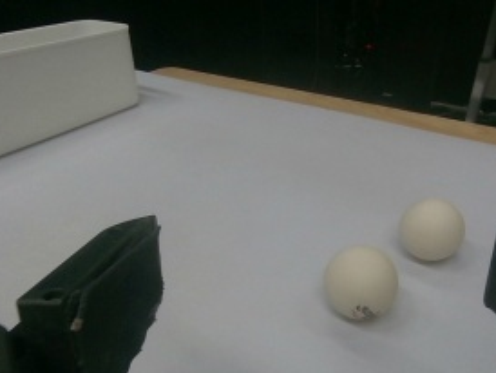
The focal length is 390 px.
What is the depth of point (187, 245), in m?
0.28
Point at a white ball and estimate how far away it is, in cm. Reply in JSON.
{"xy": [359, 276], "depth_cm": 20.3}
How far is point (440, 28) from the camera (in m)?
1.93
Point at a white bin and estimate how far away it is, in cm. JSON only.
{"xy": [2, 89], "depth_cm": 37.4}
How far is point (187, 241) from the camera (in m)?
0.28
